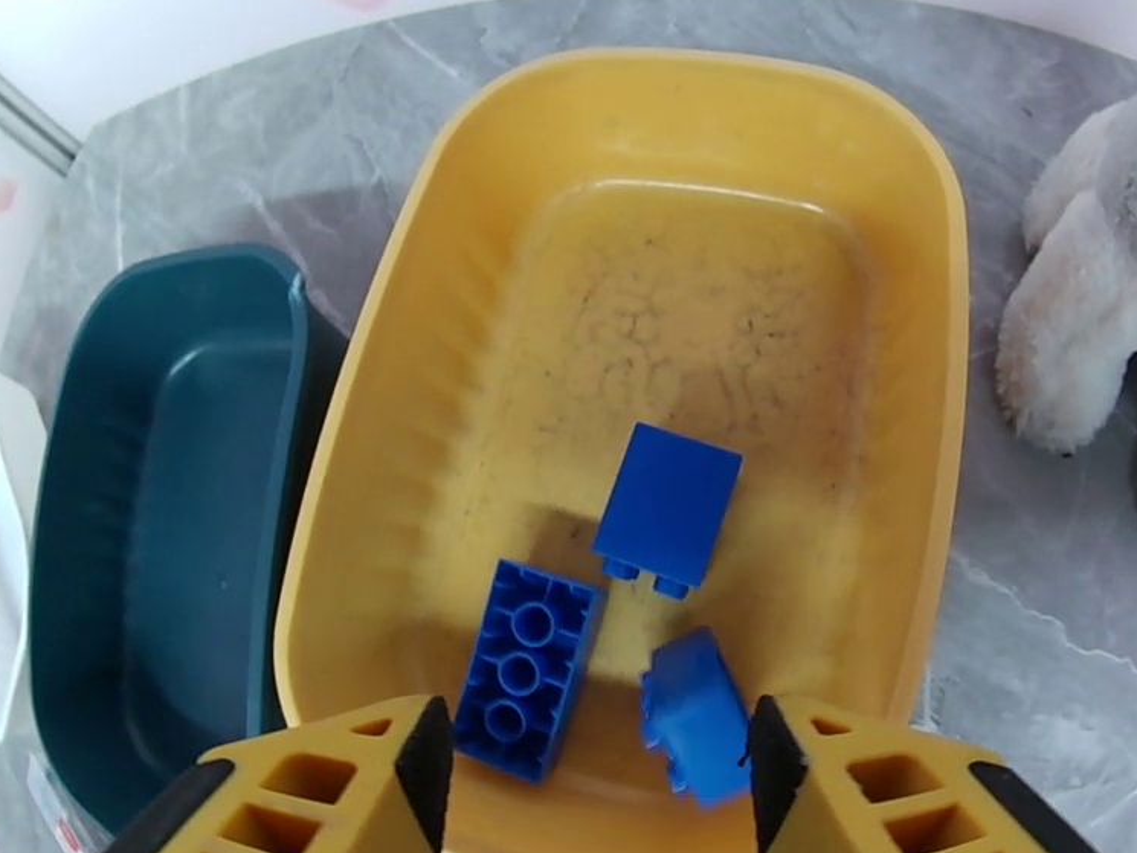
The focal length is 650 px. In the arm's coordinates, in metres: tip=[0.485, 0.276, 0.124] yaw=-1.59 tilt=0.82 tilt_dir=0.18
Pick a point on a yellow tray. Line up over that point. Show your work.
Yellow tray: pixel (916, 397)
Where the gripper would land: (663, 676)
Gap right in the picture ≈ 0.074 m
Gap up in the picture ≈ 0.070 m
Picture right, in the arm's axes = (cos(yaw), sin(yaw)) = (cos(-1.59), sin(-1.59)) = (-0.019, -1.000)
Picture up, in the arm's axes = (-sin(yaw), cos(yaw)) = (1.000, -0.019)
Move = gap right × picture right + gap up × picture up = 0.074 × (-0.019, -1.000) + 0.070 × (1.000, -0.019) = (0.069, -0.075) m
Target = tip + move = (0.485, 0.276) + (0.069, -0.075) = (0.554, 0.201) m
Distance to move = √(0.069² + (-0.075)²) = 0.102 m
Lined up to begin with (within 0.02 m)? 0.102 ≥ 0.02, so no
